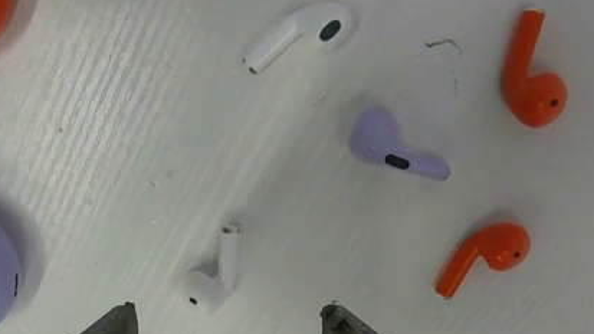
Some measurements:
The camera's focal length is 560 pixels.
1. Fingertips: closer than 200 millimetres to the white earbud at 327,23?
Yes
